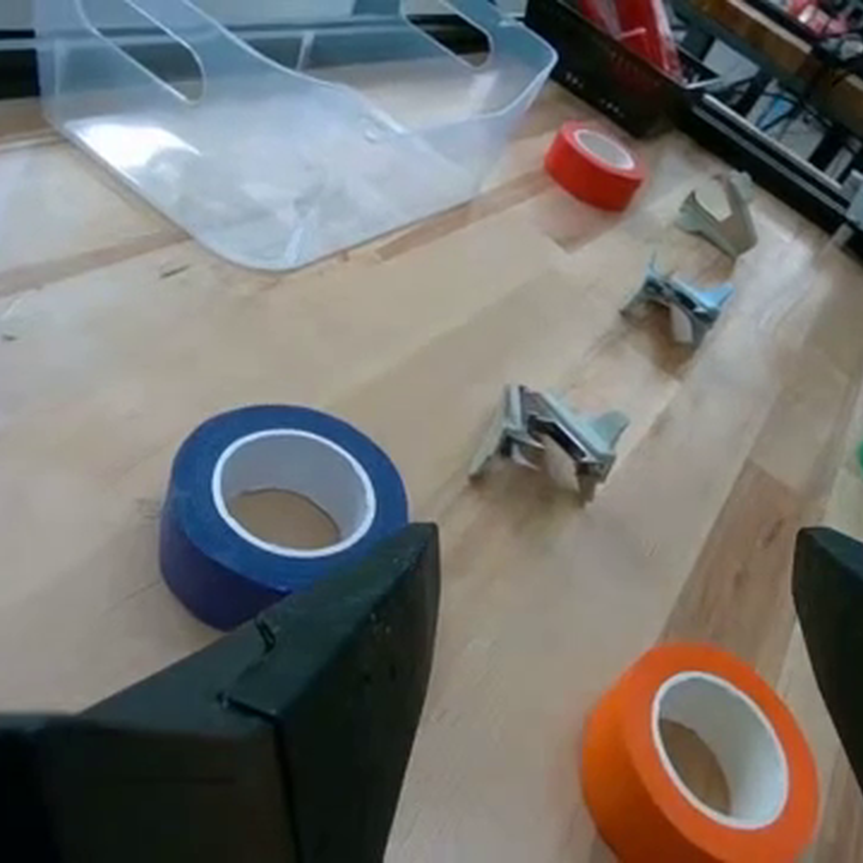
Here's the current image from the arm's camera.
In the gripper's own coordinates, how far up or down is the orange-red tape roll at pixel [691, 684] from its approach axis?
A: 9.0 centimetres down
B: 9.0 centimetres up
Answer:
A: 9.0 centimetres down
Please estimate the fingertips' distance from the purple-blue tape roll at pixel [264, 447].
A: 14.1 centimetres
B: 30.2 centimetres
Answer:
A: 14.1 centimetres
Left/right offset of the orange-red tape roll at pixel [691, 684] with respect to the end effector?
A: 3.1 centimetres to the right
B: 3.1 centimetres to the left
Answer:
A: 3.1 centimetres to the right
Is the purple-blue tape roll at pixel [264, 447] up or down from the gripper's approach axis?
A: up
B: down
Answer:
B: down
